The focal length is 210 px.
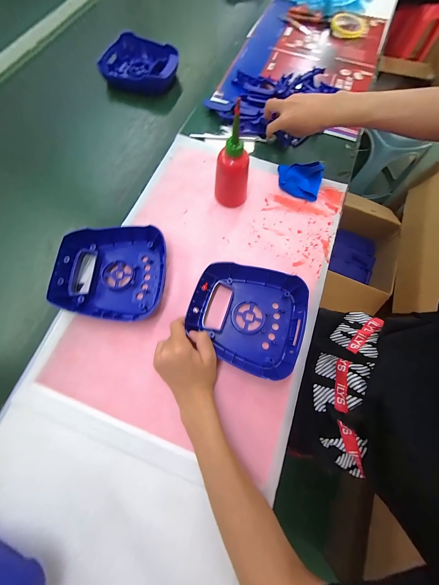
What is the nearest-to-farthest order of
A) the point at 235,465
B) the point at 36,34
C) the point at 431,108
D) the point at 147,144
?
the point at 235,465 → the point at 431,108 → the point at 147,144 → the point at 36,34

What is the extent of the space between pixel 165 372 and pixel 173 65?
0.729 meters

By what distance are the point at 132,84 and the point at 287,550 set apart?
0.926m

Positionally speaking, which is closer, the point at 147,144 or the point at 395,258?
the point at 147,144

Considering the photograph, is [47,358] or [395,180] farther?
[395,180]

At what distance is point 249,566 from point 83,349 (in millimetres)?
339

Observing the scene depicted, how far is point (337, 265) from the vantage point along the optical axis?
1.054 meters

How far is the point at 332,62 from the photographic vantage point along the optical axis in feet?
2.044

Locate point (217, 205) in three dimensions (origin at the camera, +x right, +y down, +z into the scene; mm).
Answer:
(-4, -182, 444)

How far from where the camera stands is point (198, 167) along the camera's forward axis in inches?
18.83

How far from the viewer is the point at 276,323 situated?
1.186 ft

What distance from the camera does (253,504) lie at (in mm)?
254

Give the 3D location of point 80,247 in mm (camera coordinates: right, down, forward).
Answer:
(-245, -79, 375)

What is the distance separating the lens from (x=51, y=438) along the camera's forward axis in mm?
311

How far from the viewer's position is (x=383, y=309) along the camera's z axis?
0.860m

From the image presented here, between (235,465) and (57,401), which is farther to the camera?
(57,401)

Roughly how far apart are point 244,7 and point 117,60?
0.564 meters

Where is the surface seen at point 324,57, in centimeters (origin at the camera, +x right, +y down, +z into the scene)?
(30.7, -68.3, 62.1)

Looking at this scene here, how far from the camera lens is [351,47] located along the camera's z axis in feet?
2.087

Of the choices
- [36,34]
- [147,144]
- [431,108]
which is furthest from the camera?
[36,34]

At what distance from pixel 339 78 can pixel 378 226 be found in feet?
2.179

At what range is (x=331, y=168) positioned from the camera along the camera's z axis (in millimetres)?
492

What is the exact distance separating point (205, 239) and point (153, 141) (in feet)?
0.948
